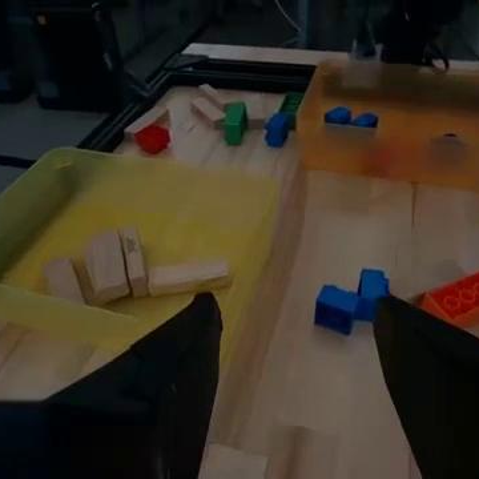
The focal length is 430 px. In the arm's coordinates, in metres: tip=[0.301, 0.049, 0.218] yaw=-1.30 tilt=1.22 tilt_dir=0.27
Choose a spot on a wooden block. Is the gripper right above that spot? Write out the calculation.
Wooden block: pixel (204, 274)
Where the gripper would land: below the picture
Error right in the picture ≈ -0.070 m
Error up in the picture ≈ 0.211 m
Picture right, in the arm's axes = (cos(yaw), sin(yaw)) = (cos(-1.30), sin(-1.30)) = (0.267, -0.964)
Picture up, in the arm's axes = (-sin(yaw), cos(yaw)) = (0.964, 0.267)
Move = error right · picture right + error up · picture up = -0.070 · (0.267, -0.964) + 0.211 · (0.964, 0.267) = (0.185, 0.124) m
Target = tip + move = (0.301, 0.049) + (0.185, 0.124) = (0.486, 0.173) m
Distance to move = √(0.185² + 0.124²) = 0.223 m
Lined up (within 0.02 m)? 0.223 ≥ 0.02, so no
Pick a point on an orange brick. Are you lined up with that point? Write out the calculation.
Orange brick: pixel (467, 301)
Where the gripper would land: below the picture
Error right in the picture ≈ 0.154 m
Error up in the picture ≈ 0.169 m
Picture right, in the arm's axes = (cos(yaw), sin(yaw)) = (cos(-1.30), sin(-1.30)) = (0.267, -0.964)
Picture up, in the arm's axes = (-sin(yaw), cos(yaw)) = (0.964, 0.267)
Move = error right · picture right + error up · picture up = 0.154 · (0.267, -0.964) + 0.169 · (0.964, 0.267) = (0.204, -0.103) m
Target = tip + move = (0.301, 0.049) + (0.204, -0.103) = (0.505, -0.054) m
Distance to move = √(0.204² + (-0.103)²) = 0.229 m
Lined up (within 0.02 m)? 0.229 ≥ 0.02, so no
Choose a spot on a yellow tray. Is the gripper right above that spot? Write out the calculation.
Yellow tray: pixel (201, 210)
Where the gripper would land: below the picture
Error right in the picture ≈ -0.083 m
Error up in the picture ≈ 0.307 m
Picture right, in the arm's axes = (cos(yaw), sin(yaw)) = (cos(-1.30), sin(-1.30)) = (0.267, -0.964)
Picture up, in the arm's axes = (-sin(yaw), cos(yaw)) = (0.964, 0.267)
Move = error right · picture right + error up · picture up = -0.083 · (0.267, -0.964) + 0.307 · (0.964, 0.267) = (0.274, 0.162) m
Target = tip + move = (0.301, 0.049) + (0.274, 0.162) = (0.575, 0.211) m
Distance to move = √(0.274² + 0.162²) = 0.318 m
Lined up (within 0.02 m)? 0.318 ≥ 0.02, so no
